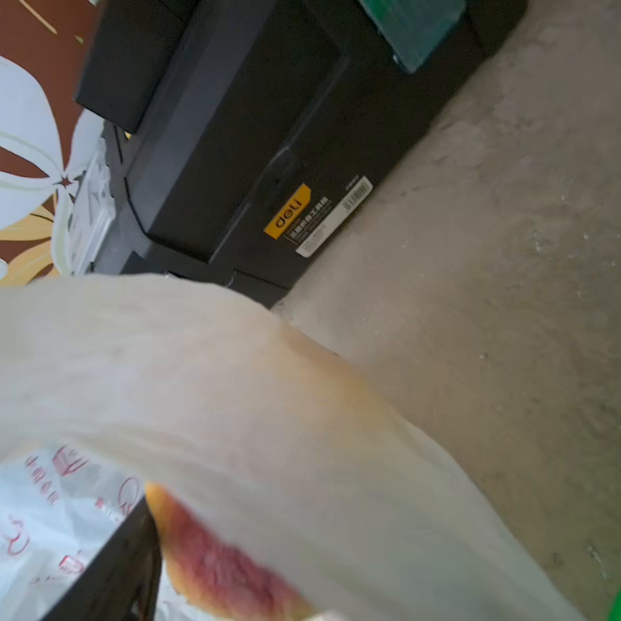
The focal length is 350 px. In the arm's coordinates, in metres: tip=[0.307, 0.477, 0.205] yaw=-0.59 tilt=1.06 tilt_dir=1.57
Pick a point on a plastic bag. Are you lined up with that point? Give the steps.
Plastic bag: pixel (358, 529)
Spot straight below the gripper: (478, 475)
Gap right in the picture: about 0.018 m (measured in the arm's xy plane; from this camera angle, the point appears left of the landing spot)
Gap up in the picture: about -0.004 m
Picture right, in the arm's axes = (cos(yaw), sin(yaw)) = (cos(-0.59), sin(-0.59)) = (0.831, -0.556)
Picture up, in the arm's axes = (-sin(yaw), cos(yaw)) = (0.556, 0.831)
Move = gap right * picture right + gap up * picture up = 0.018 * (0.831, -0.556) + (-0.004) * (0.556, 0.831) = (0.013, -0.013) m
Target = tip + move = (0.307, 0.477) + (0.013, -0.013) = (0.320, 0.464) m
Length of the move = sqrt(0.013^2 + (-0.013)^2) = 0.018 m
Lined up (within 0.02 m)? 0.018 < 0.02, so yes
